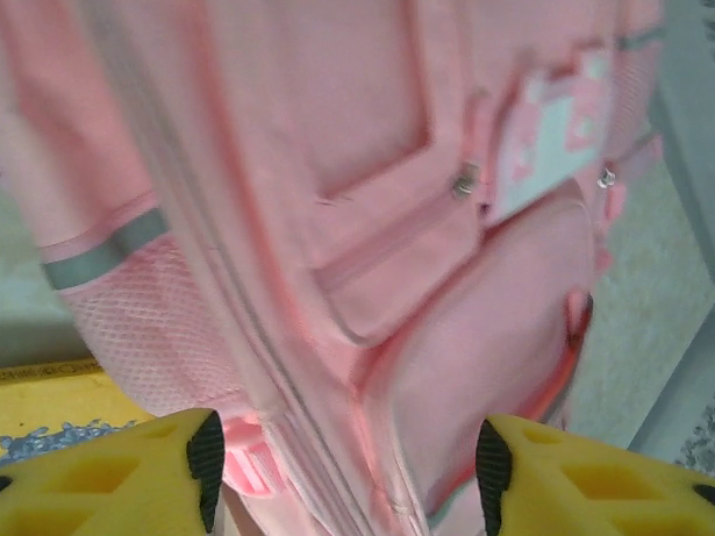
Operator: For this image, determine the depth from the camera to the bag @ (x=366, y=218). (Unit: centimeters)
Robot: 17.1
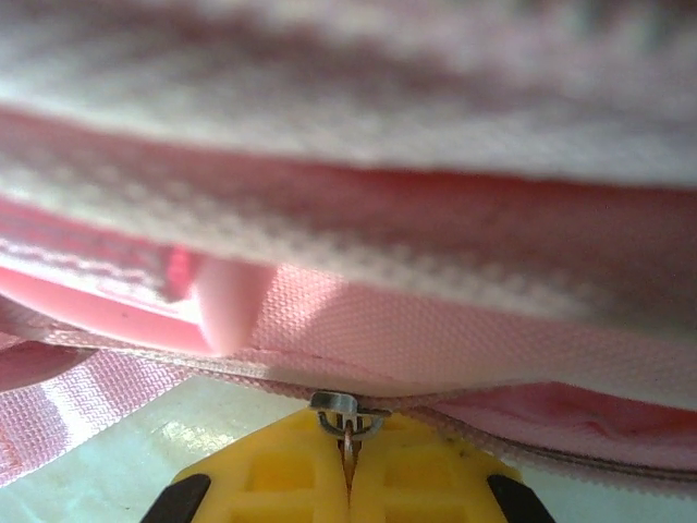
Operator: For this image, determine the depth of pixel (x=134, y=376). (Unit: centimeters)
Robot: 10.8
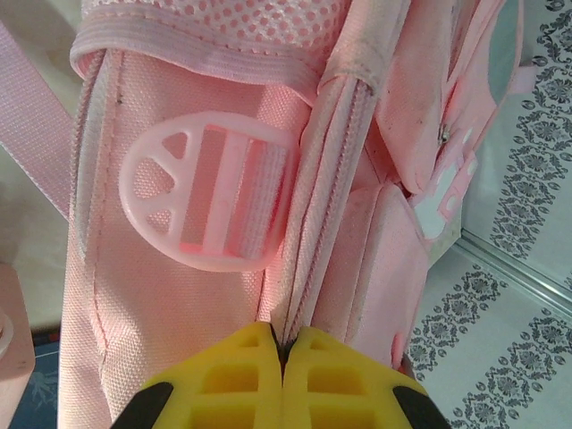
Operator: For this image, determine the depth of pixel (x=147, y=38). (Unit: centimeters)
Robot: 7.4
